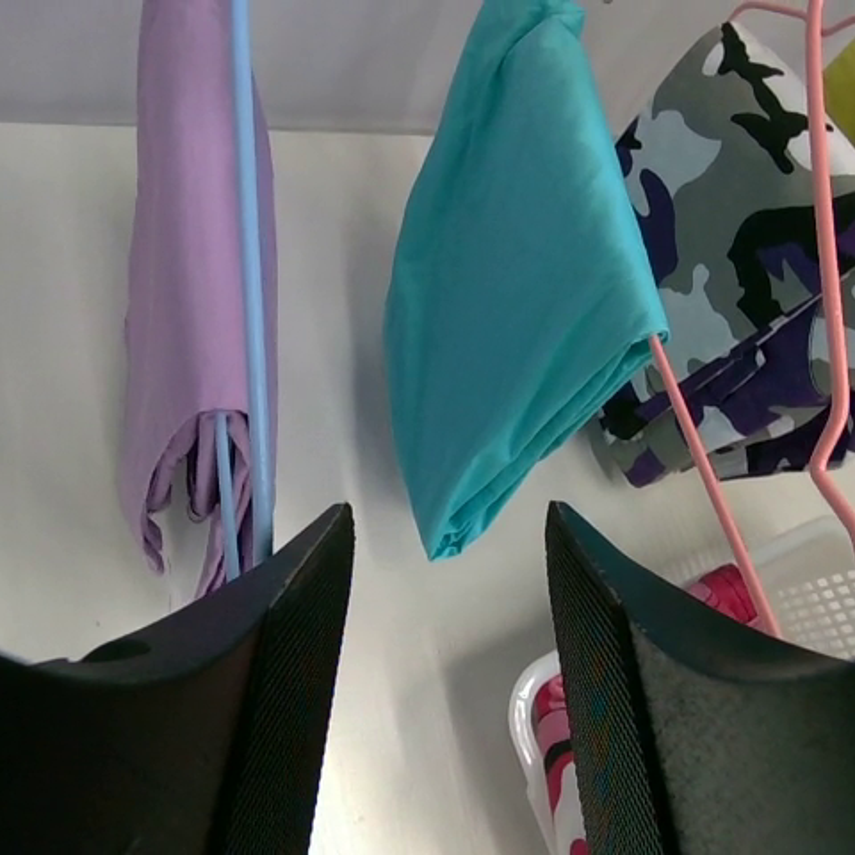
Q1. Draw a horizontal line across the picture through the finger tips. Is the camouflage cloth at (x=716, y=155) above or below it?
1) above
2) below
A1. 1)

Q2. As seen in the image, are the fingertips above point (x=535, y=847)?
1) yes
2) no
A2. 1)

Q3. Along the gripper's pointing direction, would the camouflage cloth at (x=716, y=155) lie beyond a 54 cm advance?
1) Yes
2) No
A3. 2)

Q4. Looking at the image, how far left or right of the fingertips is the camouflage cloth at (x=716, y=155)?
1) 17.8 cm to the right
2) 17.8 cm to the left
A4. 1)

